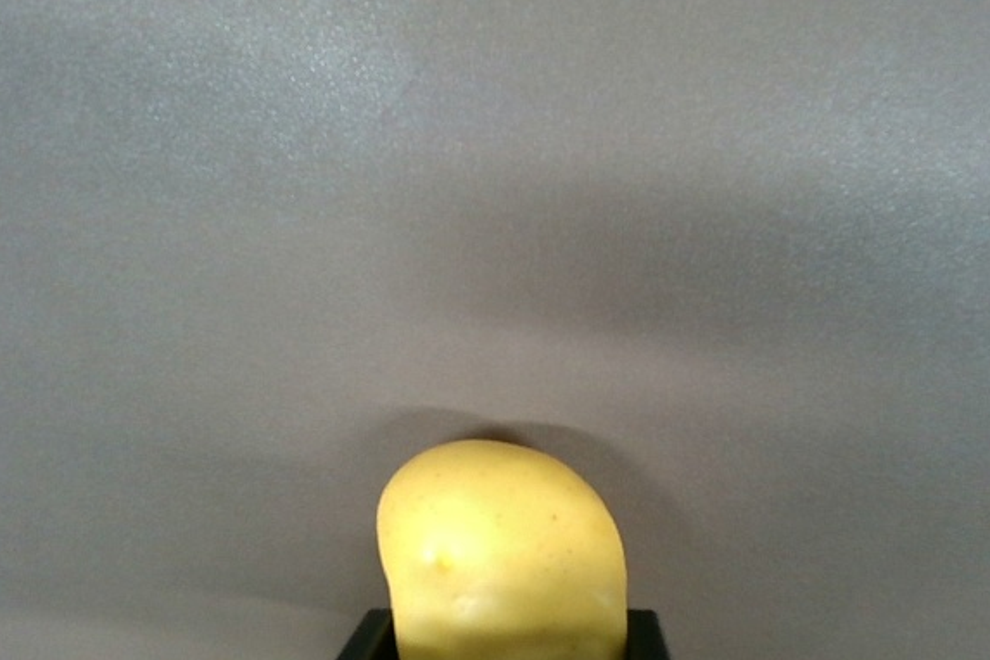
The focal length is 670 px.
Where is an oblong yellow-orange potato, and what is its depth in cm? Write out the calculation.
Pixel: (503, 640)
Edges: (397, 638), (626, 616)
Size in pixels = sqrt((626 - 397)^2 + (638 - 616)^2) = 230 px
True size ≈ 4.9 cm
Distance from the camera = focal length * true size / size in pixels = 670 * 4.9 / 230 = 14.3 cm
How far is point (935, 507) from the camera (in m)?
0.169
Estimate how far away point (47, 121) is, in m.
0.139
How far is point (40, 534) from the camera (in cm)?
17.6
